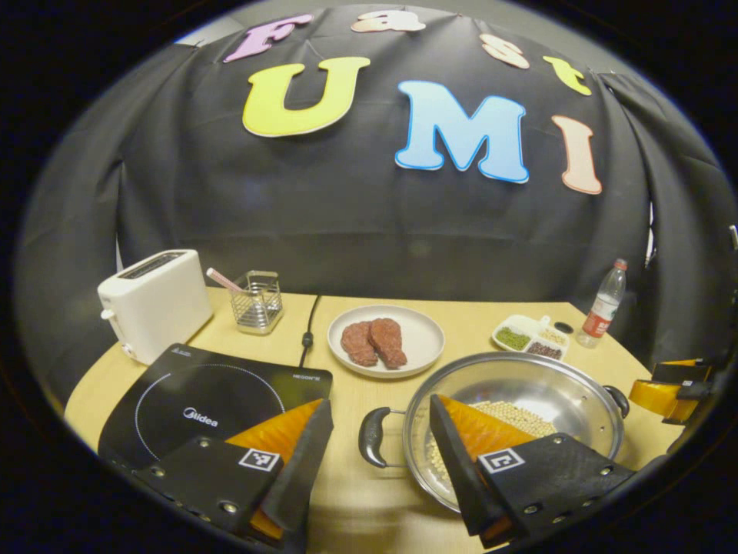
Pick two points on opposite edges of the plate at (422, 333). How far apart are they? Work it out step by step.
Real size ≈ 21.4 cm
Edge pixels: (328, 341), (443, 341)
Apparent size = 443 - 328 = 115 px
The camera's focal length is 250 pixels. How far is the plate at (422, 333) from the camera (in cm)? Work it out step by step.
Distance from the camera = focal length · real size / apparent size = 250 · 21.4 / 115 = 46.5 cm
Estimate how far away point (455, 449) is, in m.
0.082
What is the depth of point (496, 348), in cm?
44.4
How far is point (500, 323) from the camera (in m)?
0.537
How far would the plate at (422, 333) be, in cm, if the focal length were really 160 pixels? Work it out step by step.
Distance from the camera = focal length · real size / apparent size = 160 · 21.4 / 115 = 29.8 cm
